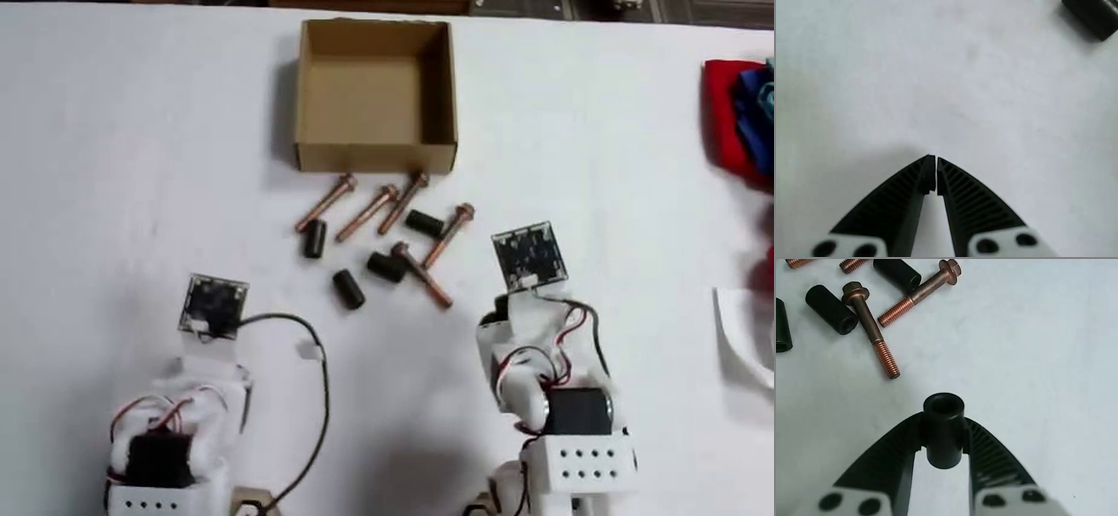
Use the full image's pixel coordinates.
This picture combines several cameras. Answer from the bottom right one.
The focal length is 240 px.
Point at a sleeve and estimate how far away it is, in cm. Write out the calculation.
Location: (832, 309)
Edge pixels: (823, 318), (839, 300)
Span in pixels = √((839 - 823)² + (318 - 300)²) = 24 px
Actual span ≈ 1.7 cm
Distance = focal length · actual span / span in pixels = 240 · 1.7 / 24 = 17.0 cm
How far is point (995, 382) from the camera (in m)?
0.186
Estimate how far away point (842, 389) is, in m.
0.169
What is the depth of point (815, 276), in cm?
18.2
